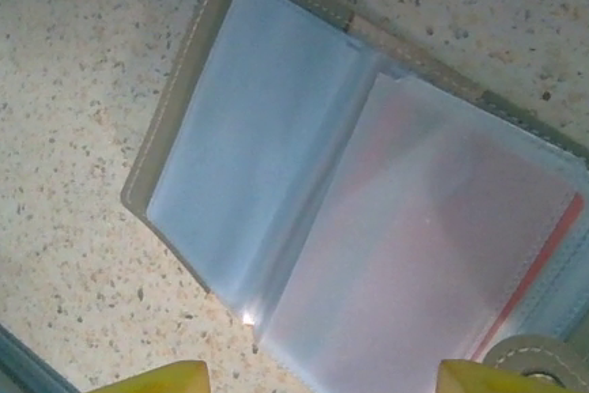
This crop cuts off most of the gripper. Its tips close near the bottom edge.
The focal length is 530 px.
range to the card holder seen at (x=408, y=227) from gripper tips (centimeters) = 5.9
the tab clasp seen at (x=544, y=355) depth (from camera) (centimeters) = 11.3
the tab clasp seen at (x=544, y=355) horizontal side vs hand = right
